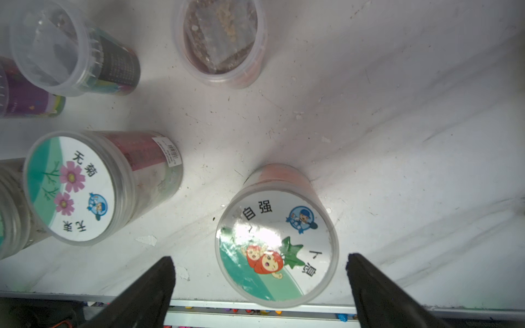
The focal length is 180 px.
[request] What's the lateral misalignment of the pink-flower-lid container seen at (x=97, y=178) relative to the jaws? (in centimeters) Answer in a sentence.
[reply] Measured sideways from the fingers, the position of the pink-flower-lid container seen at (x=97, y=178) is 11.7 cm left.
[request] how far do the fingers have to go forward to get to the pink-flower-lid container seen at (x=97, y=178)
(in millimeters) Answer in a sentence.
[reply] For the fingertips to be even with the pink-flower-lid container seen at (x=97, y=178), the arm must advance 49 mm.
